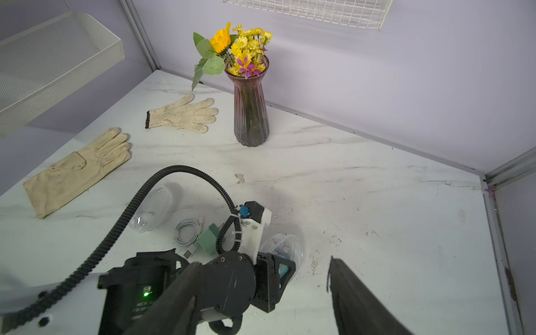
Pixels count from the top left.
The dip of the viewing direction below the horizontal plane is 58°.
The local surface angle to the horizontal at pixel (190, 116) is 3°.
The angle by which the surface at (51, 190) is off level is 4°.
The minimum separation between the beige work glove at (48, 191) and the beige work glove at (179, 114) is 5.8 cm.
